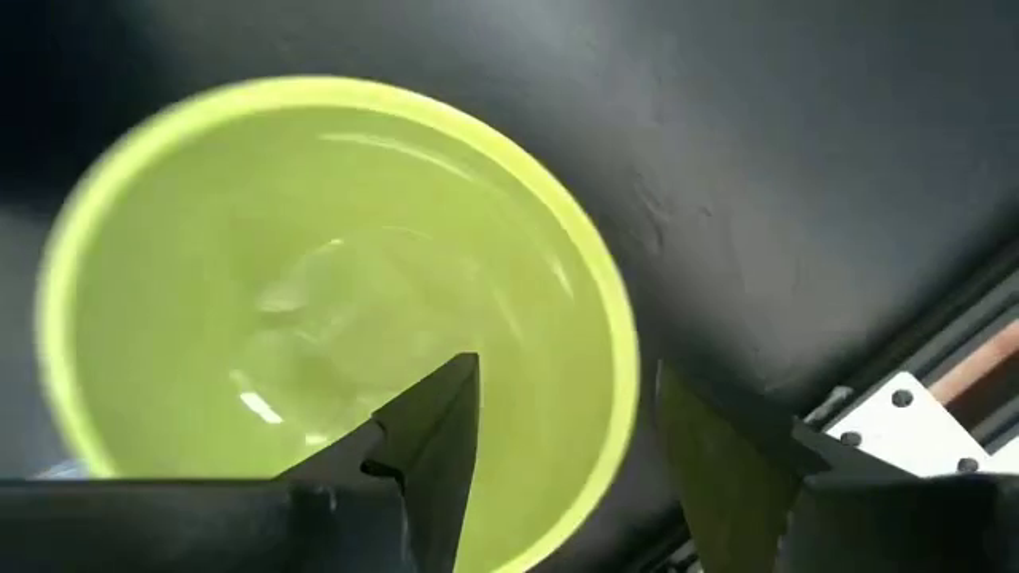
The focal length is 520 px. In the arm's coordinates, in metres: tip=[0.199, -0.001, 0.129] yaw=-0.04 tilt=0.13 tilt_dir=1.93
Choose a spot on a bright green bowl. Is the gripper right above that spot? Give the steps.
Bright green bowl: at (316, 237)
Spot straight below the gripper: (548, 258)
Offset right in the image ≈ -0.100 m
Offset up in the image ≈ 0.012 m
Image right, in the arm's axes = (cos(yaw), sin(yaw)) = (cos(-0.04), sin(-0.04)) = (0.999, -0.040)
Image up, in the arm's axes = (-sin(yaw), cos(yaw)) = (0.040, 0.999)
Move = offset right * image right + offset up * image up = -0.100 * (0.999, -0.040) + 0.012 * (0.040, 0.999) = (-0.099, 0.016) m
Goal = tip + move = (0.199, -0.001) + (-0.099, 0.016) = (0.100, 0.015) m
Distance to move = sqrt((-0.099)^2 + 0.016^2) = 0.100 m
Lined up (within 0.02 m)? 0.100 >= 0.02, so no
